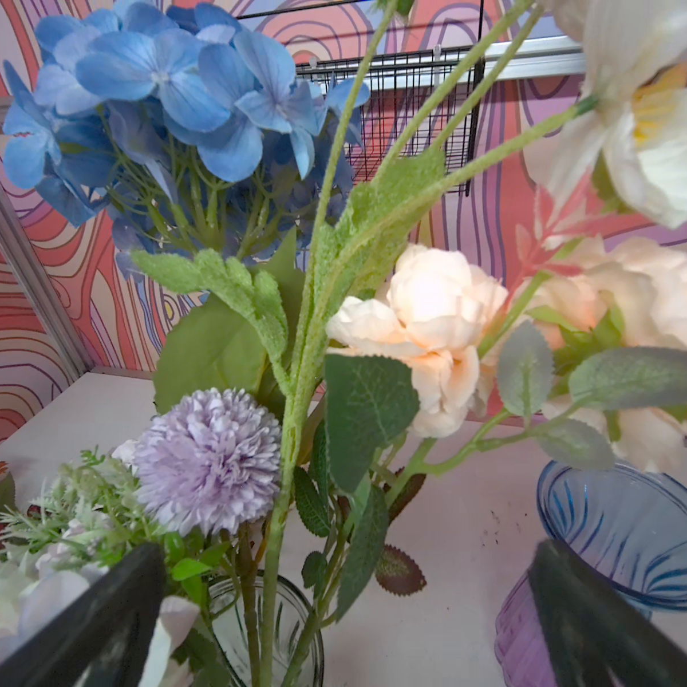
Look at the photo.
> In gripper-forward terms, how far away is the lilac pompom from the tips, in millimeters? Reply in plain English.
Close to 52 mm.
> Based on this wrist cam shot, is the lilac pompom left of where the TCP is now?
yes
